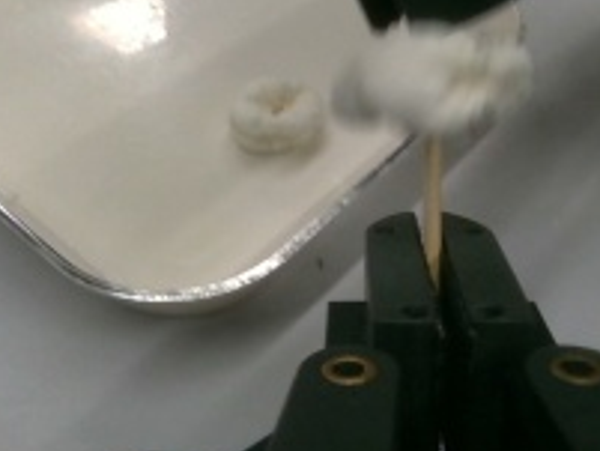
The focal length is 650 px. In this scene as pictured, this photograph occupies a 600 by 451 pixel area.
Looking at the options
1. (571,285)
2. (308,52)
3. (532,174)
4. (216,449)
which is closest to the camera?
(216,449)

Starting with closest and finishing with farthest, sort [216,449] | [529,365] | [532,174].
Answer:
[529,365], [216,449], [532,174]

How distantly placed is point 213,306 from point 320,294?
1.07 inches

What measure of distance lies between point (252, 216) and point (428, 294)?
0.080 m

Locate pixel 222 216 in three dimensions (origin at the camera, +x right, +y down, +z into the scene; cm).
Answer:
(-1.8, -0.2, 15.4)

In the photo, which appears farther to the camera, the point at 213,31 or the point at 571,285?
the point at 213,31

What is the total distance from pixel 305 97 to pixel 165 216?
46 mm

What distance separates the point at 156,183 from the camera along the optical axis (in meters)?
0.159

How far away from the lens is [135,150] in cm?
16.5

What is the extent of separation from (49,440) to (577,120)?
0.158 metres

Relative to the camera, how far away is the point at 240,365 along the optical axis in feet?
0.438

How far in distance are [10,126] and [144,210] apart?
0.044m

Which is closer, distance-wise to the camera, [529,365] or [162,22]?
[529,365]

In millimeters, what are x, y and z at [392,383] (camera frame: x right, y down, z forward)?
(10, 16, 66)

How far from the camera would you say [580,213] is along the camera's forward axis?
0.163 meters

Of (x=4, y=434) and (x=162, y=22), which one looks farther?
(x=162, y=22)

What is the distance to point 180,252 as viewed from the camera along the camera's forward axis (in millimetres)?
148

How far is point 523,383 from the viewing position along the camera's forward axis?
0.065 metres

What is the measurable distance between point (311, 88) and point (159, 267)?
0.196 feet

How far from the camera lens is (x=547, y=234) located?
0.519 feet

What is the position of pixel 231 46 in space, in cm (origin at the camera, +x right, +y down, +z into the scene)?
(-2.0, -5.2, 19.2)

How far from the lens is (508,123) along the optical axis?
0.182 m

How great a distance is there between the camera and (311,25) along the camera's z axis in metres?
0.200
